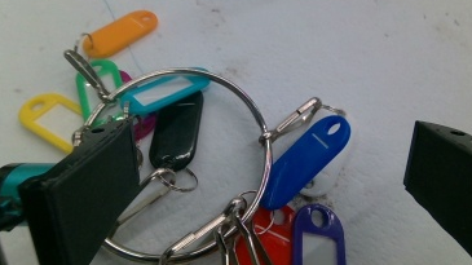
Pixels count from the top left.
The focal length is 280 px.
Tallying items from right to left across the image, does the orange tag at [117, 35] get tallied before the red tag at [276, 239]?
no
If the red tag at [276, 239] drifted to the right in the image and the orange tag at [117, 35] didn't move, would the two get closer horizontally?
no
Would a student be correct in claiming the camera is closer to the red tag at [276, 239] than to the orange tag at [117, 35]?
yes
